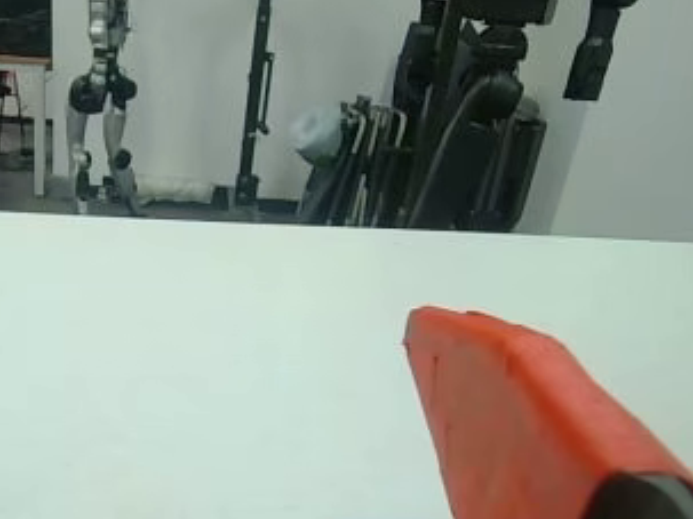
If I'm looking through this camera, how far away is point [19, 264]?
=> About 529 millimetres.
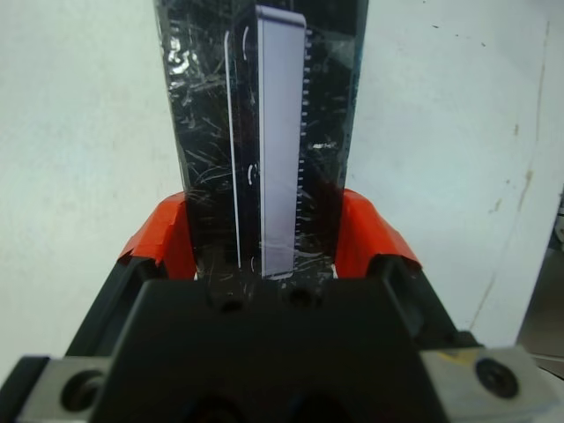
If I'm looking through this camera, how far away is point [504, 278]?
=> About 205 millimetres.
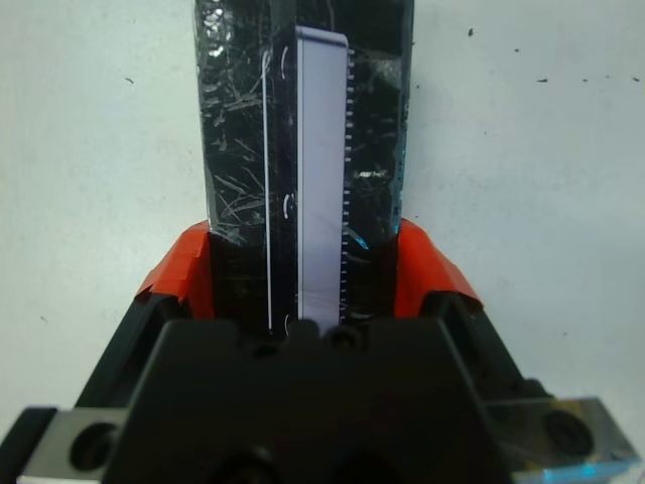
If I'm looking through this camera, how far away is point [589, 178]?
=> About 123 millimetres.
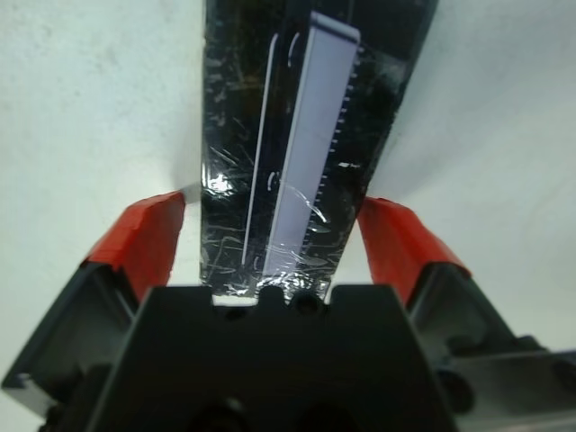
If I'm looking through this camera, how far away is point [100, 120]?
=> About 116 millimetres.
